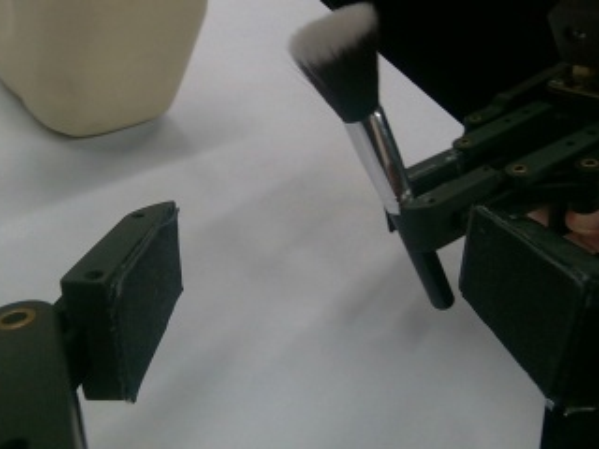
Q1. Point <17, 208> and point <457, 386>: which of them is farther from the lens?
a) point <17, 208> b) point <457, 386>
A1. b)

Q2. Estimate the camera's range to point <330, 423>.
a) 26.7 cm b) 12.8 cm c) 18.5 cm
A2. c)

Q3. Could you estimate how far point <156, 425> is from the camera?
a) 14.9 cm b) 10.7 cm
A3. a)

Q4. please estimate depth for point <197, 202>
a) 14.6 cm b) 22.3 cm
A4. b)

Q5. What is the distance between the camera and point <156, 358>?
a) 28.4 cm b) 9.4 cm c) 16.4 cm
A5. c)

